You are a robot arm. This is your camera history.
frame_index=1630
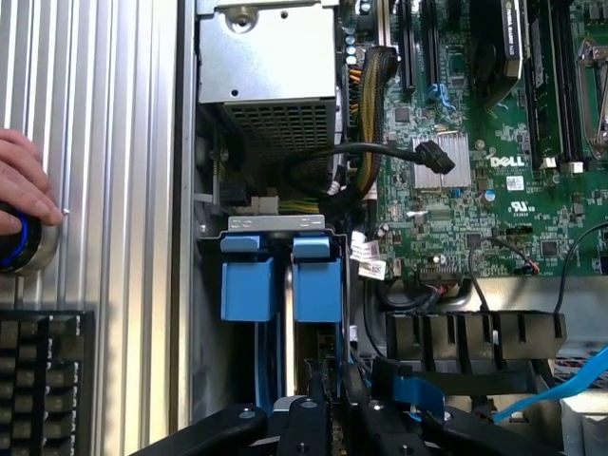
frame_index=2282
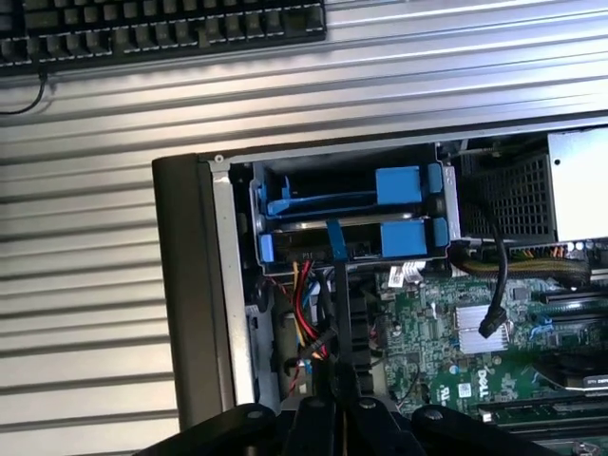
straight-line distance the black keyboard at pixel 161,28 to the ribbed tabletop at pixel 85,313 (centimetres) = 30.2
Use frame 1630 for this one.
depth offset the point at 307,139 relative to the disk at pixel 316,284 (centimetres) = 4.9
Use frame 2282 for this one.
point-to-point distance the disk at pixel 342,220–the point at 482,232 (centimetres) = 14.5
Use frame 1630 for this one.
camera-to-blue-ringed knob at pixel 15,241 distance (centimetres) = 31.6
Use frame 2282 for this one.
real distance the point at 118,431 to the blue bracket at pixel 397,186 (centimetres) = 38.9
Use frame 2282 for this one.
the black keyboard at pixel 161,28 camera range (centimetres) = 35.4
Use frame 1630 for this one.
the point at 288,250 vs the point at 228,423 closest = point at 228,423
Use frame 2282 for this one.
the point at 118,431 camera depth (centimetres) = 39.5
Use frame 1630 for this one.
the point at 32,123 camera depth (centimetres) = 36.2
